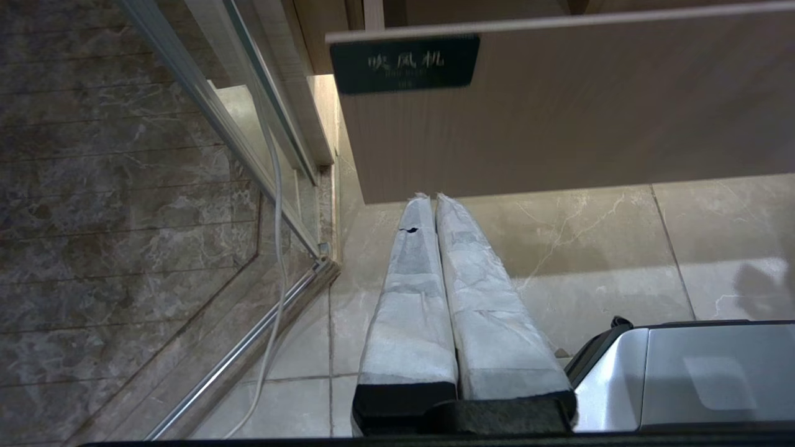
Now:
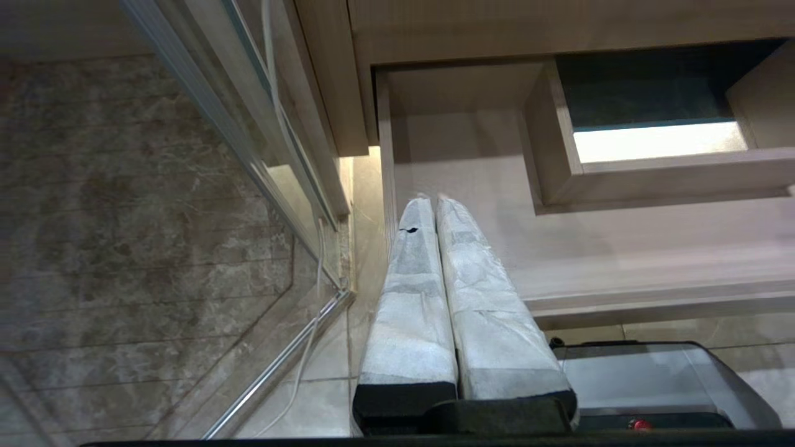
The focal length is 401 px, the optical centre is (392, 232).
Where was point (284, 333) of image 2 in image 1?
[243, 317]
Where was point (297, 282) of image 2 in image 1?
[263, 252]
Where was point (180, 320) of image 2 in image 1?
[108, 301]
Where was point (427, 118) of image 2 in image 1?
[432, 15]
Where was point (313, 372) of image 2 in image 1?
[282, 368]
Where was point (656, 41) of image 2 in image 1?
out of view
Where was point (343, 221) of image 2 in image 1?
[324, 173]
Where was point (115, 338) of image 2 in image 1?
[20, 325]
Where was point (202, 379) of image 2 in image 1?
[133, 378]
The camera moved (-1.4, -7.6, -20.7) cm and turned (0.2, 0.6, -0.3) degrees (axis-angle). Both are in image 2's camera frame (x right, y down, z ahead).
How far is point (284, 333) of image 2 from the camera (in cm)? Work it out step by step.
Same point in image 1: (243, 317)
Lens distortion: small
With the camera's turn undone = (243, 317) rotated by (-0.2, -0.6, 0.3) degrees = (238, 318)
Shift in x = 238 - 284 = -46 px
Pixels from centre = 238 - 392 = -154 px
Depth = (focal length · move right - pixels from centre · move ahead) / shift = (401 · (-1.4) - (-154) · (-20.7)) / (-46) = (-561.4 - 3187.8) / (-46) = -3749.2 / (-46) = 81.5 cm
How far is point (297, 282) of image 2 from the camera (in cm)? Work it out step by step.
Same point in image 1: (263, 252)
Lens distortion: small
With the camera's turn undone = (263, 252) rotated by (-0.2, -0.6, 0.3) degrees = (258, 253)
Shift in x = 258 - 297 = -39 px
Pixels from centre = 258 - 392 = -134 px
Depth = (focal length · move right - pixels from centre · move ahead) / shift = (401 · (-1.4) - (-134) · (-20.7)) / (-39) = (-561.4 - 2773.8) / (-39) = -3335.2 / (-39) = 85.5 cm
